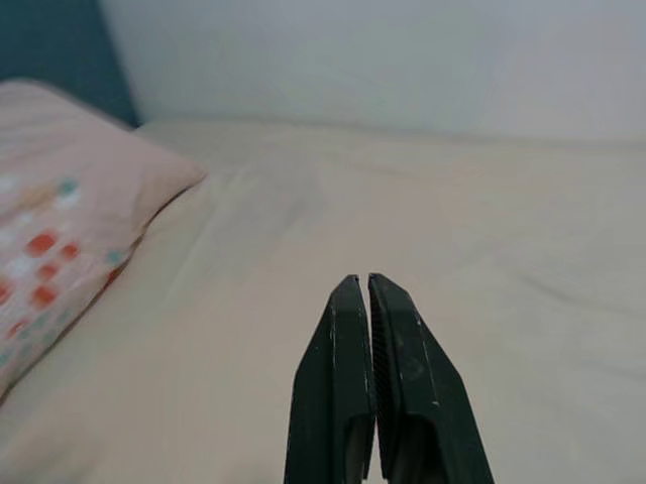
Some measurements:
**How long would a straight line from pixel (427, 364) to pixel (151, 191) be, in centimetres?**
Approximately 70.8cm

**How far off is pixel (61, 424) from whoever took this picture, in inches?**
Approximately 17.3in

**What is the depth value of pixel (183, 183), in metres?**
Approximately 0.779m

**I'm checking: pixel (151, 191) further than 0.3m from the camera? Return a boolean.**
True

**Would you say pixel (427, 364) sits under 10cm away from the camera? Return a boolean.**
True

